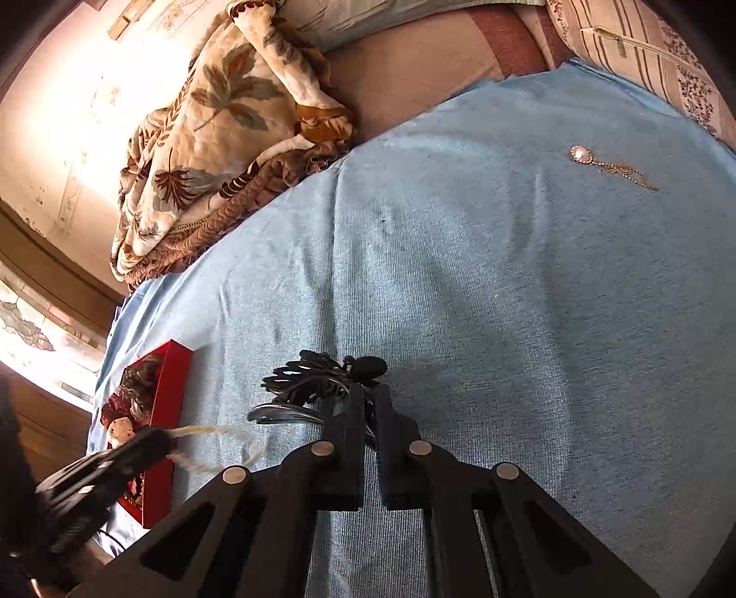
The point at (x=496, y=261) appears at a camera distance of 0.159 m.
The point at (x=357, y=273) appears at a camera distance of 0.221 m.
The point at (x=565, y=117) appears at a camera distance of 0.176 m.
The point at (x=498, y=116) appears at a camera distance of 0.227 m.
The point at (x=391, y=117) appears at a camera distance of 0.346 m.
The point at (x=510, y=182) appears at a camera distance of 0.179 m.
